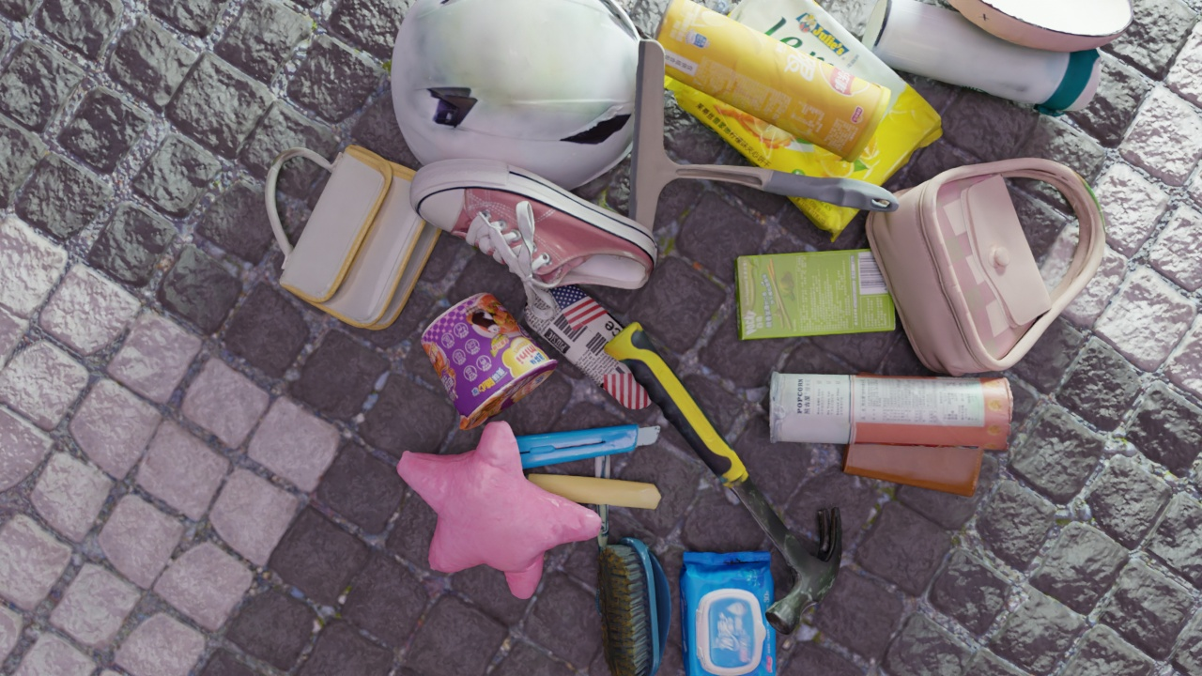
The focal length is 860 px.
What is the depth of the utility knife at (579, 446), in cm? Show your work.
Opposite edges: (519, 452), (659, 434)
True size across the view ~ 14.1 cm
Apparent size = sqrt((659 - 519)**2 + (452 - 434)**2) = 141 px
Distance = focal length * true size / apparent size = 860 * 14.1 / 141 = 86.0 cm
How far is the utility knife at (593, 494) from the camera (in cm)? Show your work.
Opposite edges: (530, 482), (660, 493)
True size across the view ~ 13.1 cm
Apparent size = sqrt((660 - 530)**2 + (493 - 482)**2) = 130 px
Distance = focal length * true size / apparent size = 860 * 13.1 / 130 = 86.7 cm
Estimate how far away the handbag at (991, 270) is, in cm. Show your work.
Opposite edges: (893, 302), (1101, 213)
True size across the view ~ 22.2 cm
Apparent size = sqrt((1101 - 893)**2 + (302 - 213)**2) = 226 px
Distance = focal length * true size / apparent size = 860 * 22.2 / 226 = 84.5 cm
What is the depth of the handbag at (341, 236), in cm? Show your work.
Opposite edges: (354, 144), (354, 327)
True size across the view ~ 18.0 cm
Apparent size = 327 - 144 = 183 px
Distance = focal length * true size / apparent size = 860 * 18.0 / 183 = 84.6 cm
